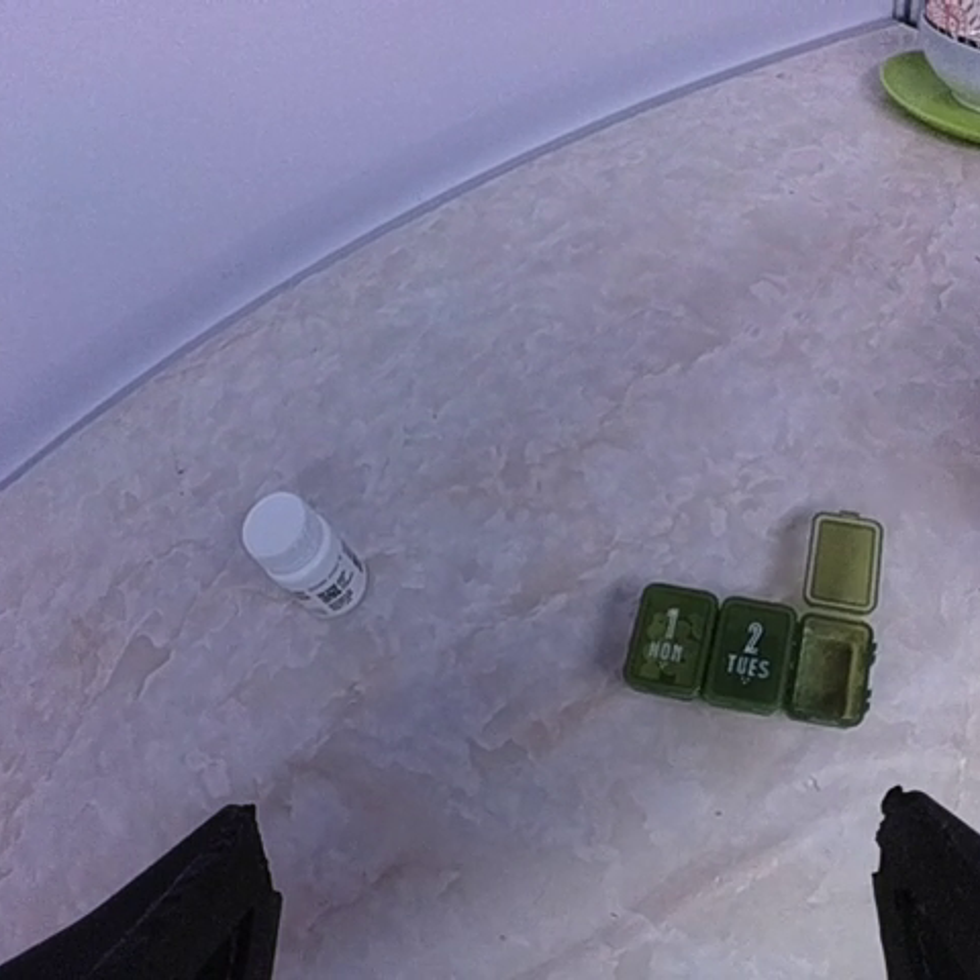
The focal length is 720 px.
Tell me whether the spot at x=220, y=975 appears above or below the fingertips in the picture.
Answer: below
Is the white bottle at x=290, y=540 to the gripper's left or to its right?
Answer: left
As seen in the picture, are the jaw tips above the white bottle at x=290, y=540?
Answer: no
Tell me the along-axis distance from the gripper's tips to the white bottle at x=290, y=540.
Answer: 6.4 in
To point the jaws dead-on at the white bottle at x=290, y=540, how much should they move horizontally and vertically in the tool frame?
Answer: 4.1 in left, then 1.7 in down
